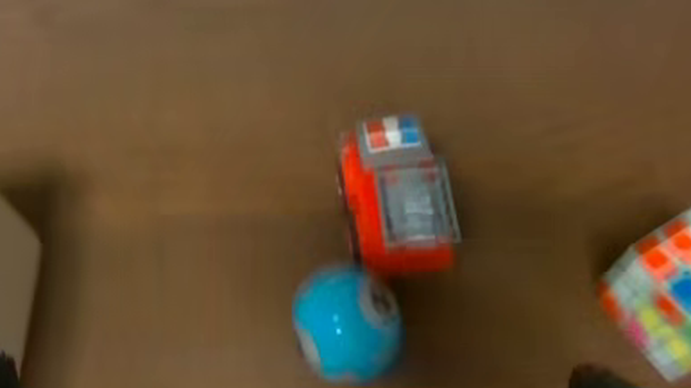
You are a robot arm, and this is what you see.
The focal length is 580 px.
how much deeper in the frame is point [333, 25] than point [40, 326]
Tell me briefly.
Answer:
Close to 141mm.
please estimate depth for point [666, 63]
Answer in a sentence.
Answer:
That's 460mm.
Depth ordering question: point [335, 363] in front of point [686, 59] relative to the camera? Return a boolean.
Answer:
True
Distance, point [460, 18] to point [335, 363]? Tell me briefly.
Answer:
321mm or so.
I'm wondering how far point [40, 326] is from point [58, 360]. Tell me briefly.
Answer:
roughly 28mm
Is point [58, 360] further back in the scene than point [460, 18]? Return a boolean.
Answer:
False
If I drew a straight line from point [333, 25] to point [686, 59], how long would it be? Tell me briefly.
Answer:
About 271mm.
